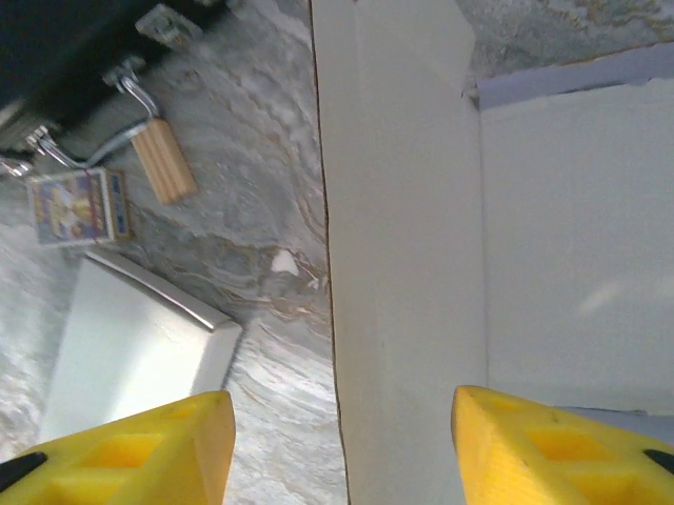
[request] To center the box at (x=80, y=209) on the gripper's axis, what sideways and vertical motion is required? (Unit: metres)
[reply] left: 0.214 metres, then down: 0.040 metres
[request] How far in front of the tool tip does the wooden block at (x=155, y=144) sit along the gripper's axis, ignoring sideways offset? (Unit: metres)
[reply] 0.249 metres
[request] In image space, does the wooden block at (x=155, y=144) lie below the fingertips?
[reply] no
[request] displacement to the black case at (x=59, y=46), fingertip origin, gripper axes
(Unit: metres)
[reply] left: 0.182 metres, then up: 0.081 metres, then forward: 0.230 metres
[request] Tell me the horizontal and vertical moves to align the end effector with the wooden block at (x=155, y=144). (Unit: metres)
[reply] left: 0.140 metres, then up: 0.014 metres
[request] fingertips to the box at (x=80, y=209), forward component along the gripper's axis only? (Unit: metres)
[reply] 0.253 metres
